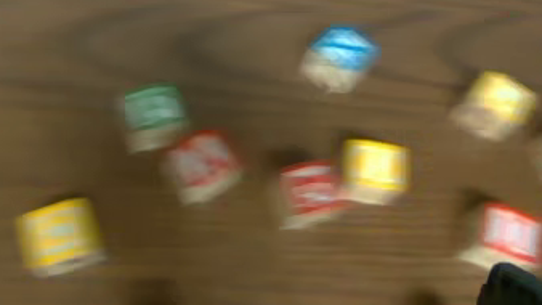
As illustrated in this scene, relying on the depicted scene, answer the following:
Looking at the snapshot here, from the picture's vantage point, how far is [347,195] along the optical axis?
1.130 feet

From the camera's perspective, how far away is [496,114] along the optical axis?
14.35 inches

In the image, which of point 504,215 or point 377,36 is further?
point 377,36

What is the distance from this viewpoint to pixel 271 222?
0.333m

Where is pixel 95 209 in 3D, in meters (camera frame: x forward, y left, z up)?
(0.316, 0.108, -0.035)

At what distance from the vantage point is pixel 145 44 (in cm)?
36.9

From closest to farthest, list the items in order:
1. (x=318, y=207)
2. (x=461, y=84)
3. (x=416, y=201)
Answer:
(x=318, y=207), (x=416, y=201), (x=461, y=84)

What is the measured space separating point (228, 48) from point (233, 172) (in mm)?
97

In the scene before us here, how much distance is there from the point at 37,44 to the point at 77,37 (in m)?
0.028

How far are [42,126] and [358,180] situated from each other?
0.673ft

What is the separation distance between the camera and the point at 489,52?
0.424 metres

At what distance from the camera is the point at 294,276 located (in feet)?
1.058

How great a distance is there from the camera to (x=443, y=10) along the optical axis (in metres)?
0.433

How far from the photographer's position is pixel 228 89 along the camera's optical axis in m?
0.367

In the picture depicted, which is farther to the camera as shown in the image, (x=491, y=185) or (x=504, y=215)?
(x=491, y=185)

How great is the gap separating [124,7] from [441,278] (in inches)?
11.37

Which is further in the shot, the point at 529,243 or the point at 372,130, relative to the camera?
the point at 372,130

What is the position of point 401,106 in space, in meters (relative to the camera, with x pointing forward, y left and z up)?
(0.386, -0.094, 0.034)

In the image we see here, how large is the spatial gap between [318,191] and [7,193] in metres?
0.189

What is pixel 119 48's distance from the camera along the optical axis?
0.364m

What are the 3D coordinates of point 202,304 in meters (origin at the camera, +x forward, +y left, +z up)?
(0.307, 0.040, -0.087)

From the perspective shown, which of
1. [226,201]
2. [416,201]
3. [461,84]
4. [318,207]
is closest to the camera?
[318,207]

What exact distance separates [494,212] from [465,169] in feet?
0.169
